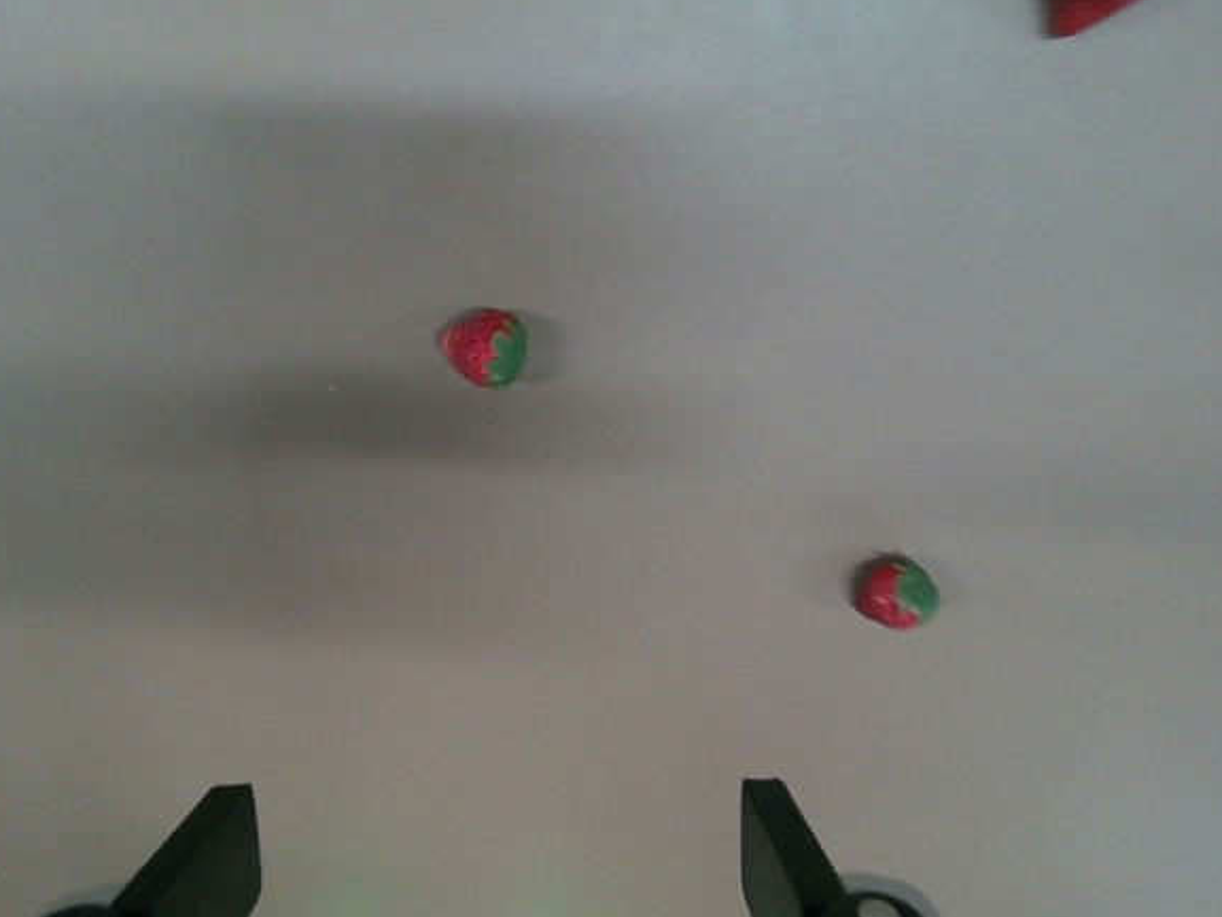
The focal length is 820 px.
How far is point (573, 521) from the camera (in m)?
0.39
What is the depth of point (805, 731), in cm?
44.3
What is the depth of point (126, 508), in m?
0.41
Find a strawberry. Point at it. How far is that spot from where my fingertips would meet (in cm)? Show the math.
Where the fingertips would meet: pixel (500, 794), depth ≈ 16.4 cm
Strawberry: pixel (896, 593), depth ≈ 37.7 cm
Forward = object depth - fingertip depth = 37.7 - 16.4 = 21.3 cm
Right of the fingertips ≈ 16.8 cm
Down from the fingertips ≈ -1.5 cm
Total distance = √(forward² + right² + down²) = √(21.3² + 16.8² + (-1.5)²) = 27.2 cm
